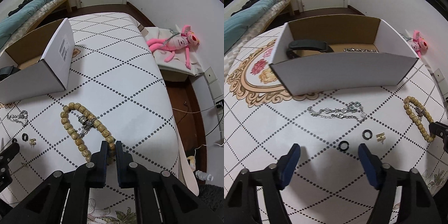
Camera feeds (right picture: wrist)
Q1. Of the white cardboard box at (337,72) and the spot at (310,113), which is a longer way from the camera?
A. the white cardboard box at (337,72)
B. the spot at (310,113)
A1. B. the spot at (310,113)

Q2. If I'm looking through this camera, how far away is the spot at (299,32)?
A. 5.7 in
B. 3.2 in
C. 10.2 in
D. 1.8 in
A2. A. 5.7 in

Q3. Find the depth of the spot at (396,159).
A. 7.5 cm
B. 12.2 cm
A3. B. 12.2 cm

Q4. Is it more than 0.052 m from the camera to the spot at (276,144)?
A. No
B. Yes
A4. B. Yes

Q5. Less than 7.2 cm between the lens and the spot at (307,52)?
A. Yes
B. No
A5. B. No

